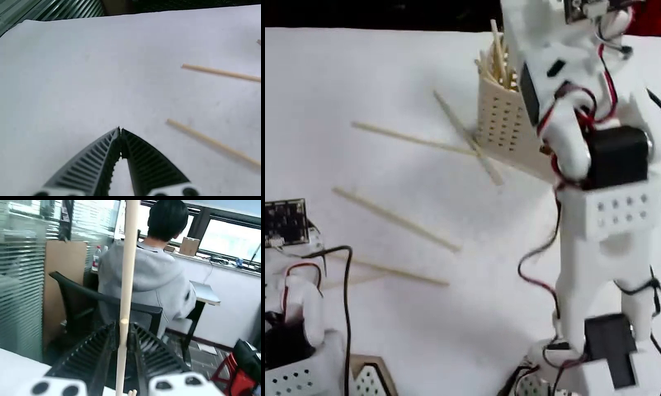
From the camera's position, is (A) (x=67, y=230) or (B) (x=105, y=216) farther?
(B) (x=105, y=216)

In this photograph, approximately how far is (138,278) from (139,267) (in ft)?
0.17

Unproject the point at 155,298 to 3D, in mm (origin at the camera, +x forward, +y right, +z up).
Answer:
(857, 101, -2)

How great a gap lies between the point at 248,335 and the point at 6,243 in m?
2.31

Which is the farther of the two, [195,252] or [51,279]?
[195,252]

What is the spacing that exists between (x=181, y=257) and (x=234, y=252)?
60.8 cm

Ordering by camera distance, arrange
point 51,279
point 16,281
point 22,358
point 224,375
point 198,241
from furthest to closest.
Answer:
1. point 198,241
2. point 224,375
3. point 51,279
4. point 16,281
5. point 22,358

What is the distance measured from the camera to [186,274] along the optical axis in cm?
201.9

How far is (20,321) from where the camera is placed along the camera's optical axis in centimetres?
102.3

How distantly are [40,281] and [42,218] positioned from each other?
0.34 m

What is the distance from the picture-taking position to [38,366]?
0.52m

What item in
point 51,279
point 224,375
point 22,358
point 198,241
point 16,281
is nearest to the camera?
point 22,358

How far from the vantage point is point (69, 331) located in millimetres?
933

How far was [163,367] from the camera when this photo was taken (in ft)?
0.29

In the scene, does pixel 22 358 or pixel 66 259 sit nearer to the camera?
pixel 22 358

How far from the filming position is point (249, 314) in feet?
6.49

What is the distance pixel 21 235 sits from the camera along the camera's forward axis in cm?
86.1

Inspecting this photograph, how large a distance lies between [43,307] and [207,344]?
1843 millimetres

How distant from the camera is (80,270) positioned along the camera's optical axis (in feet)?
4.84

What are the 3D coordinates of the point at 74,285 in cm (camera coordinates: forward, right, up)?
(71.9, -23.2, 5.1)

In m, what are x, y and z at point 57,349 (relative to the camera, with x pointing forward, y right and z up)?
(1.004, -0.417, -0.280)

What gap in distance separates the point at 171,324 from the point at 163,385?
7.212 feet

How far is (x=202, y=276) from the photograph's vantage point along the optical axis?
1986 millimetres
